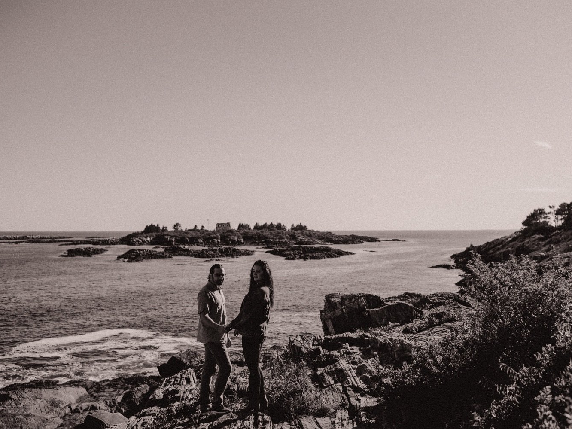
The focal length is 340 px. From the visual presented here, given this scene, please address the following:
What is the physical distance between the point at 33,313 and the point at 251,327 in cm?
2013

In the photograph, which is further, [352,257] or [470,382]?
[352,257]

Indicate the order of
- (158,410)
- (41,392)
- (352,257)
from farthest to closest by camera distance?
(352,257) → (41,392) → (158,410)

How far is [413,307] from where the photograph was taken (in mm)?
14567

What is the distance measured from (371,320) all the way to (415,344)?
6075 mm

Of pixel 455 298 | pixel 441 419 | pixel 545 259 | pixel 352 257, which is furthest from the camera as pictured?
pixel 352 257

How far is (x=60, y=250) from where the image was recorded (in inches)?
2967

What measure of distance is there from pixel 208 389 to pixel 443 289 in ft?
85.5

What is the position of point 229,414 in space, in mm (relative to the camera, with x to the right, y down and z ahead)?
(-966, 3439, 5791)

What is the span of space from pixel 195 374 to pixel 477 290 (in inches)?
282

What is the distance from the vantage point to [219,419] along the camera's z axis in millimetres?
5673

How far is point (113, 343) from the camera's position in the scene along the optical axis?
48.2 feet

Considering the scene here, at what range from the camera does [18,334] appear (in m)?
15.8

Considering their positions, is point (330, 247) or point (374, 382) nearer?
point (374, 382)

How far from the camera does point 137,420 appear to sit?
6.18 metres

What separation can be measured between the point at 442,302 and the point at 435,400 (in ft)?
38.5

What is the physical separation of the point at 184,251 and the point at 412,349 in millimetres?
63881

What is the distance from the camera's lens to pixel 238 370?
28.1ft

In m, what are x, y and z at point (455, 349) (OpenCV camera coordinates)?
(3.22, 2.57, 6.30)

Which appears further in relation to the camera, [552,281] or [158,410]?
[158,410]

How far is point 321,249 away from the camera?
226ft

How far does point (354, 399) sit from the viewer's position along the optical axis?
655cm

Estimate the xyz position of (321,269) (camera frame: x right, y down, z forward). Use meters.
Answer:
(4.46, 6.92, 41.49)
